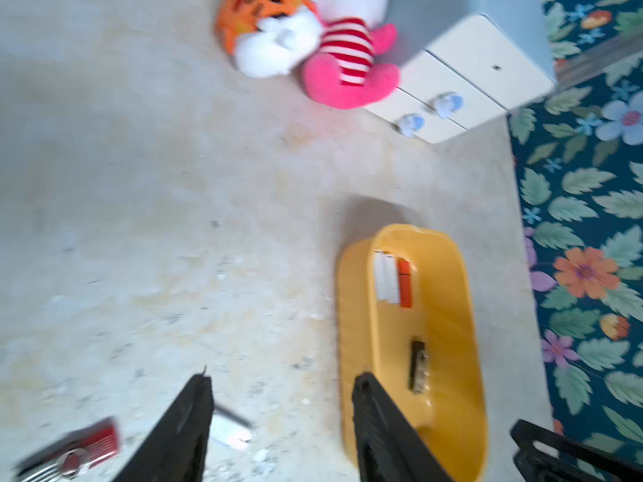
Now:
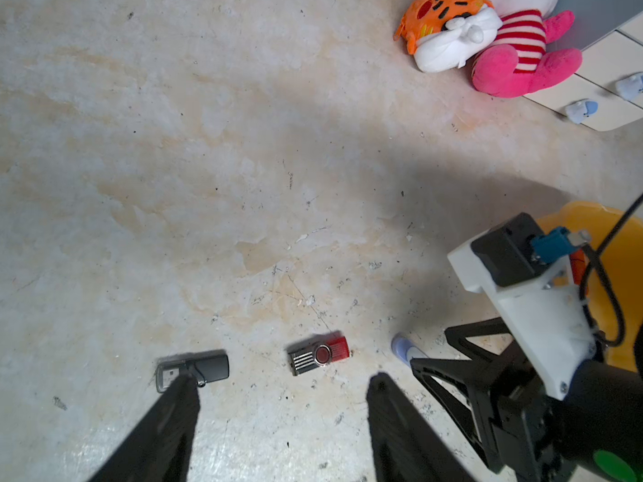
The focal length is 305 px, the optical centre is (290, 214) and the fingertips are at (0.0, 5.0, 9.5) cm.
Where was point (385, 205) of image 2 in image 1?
[190, 240]
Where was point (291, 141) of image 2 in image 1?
[42, 165]
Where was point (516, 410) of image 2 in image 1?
out of view
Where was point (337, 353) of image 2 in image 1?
[98, 452]
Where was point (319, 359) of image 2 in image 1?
[65, 471]
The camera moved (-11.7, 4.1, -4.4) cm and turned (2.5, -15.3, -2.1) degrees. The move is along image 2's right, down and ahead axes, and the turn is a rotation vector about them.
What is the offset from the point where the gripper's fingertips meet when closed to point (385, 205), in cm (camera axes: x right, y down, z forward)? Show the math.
Same point in image 1: (190, 240)
Lens distortion: small
Corrected for the turn = (190, 240) rotated by (-2.5, 15.3, 2.1) degrees = (273, 250)
Disparity in x = 273 - 385 = -112 px
Pixels from centre = 273 - 290 = -17 px
Depth = (focal length · move right - pixels from centre · move ahead) / disparity = (305 · (-11.7) - (-17) · (-4.4)) / (-112) = (-3568.5 - 74.8) / (-112) = -3643.3 / (-112) = 32.5 cm
Right of the camera = (x - centre x) · depth / focal length = (385 - 290) · 32.5 / 305 = 10.1 cm
Down from the camera = (y - centre y) · depth / focal length = (205 - 214) · 32.5 / 305 = -1.0 cm
From the fingertips = (right, down, depth) - fingertips = (10.1, -1.0, 32.5) - (0.0, 5.0, 9.5) = (10.1, -6.0, 23.0) cm
Is that point where the fingertips would close? no
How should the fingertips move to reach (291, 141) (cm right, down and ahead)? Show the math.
Same point in image 1: (42, 165)
Lens distortion: small
Corrected for the turn = (42, 165) rotated by (-2.5, 15.3, 2.1) degrees = (158, 179)
Disparity in x = 158 - 291 = -133 px
Pixels from centre = 158 - 290 = -132 px
Depth = (focal length · move right - pixels from centre · move ahead) / disparity = (305 · (-11.7) - (-132) · (-4.4)) / (-133) = (-3568.5 - 580.8) / (-133) = -4149.3 / (-133) = 31.2 cm
Right of the camera ≈ 0.1 cm
Down from the camera ≈ -7.0 cm
From the fingertips = (right, down, depth) - fingertips = (0.1, -7.0, 31.2) - (0.0, 5.0, 9.5) = (0.1, -12.0, 21.7) cm
Is that point where the fingertips would close? no
